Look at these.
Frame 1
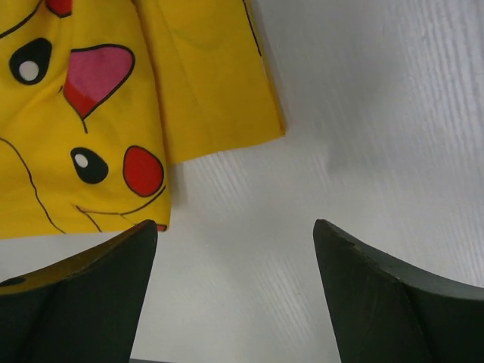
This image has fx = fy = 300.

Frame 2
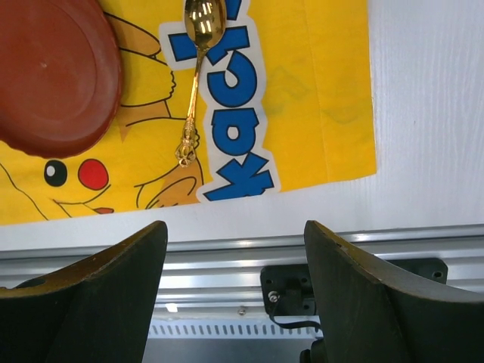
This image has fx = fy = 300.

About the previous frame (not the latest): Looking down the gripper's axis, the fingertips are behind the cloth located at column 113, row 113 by 6.8 centimeters.
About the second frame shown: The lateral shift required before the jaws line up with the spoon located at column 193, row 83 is 3.9 centimeters left.
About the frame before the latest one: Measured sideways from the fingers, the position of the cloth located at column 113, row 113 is 7.4 centimeters left.
